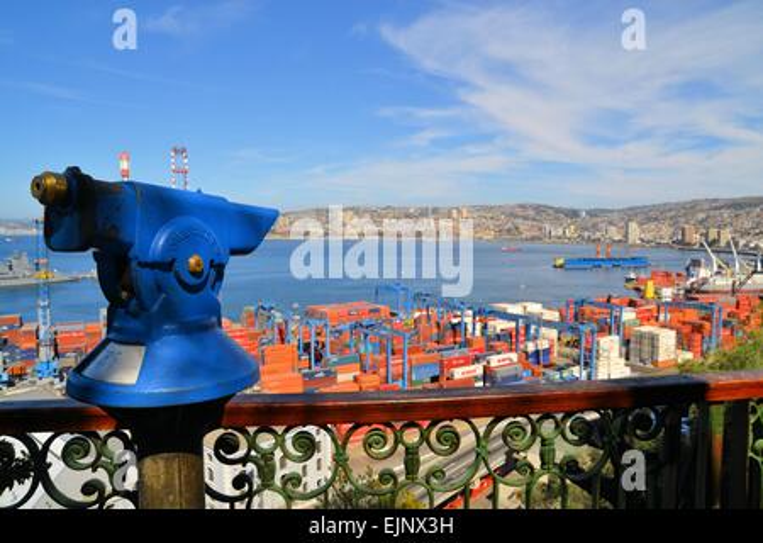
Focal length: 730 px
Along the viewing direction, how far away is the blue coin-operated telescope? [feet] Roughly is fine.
5 feet
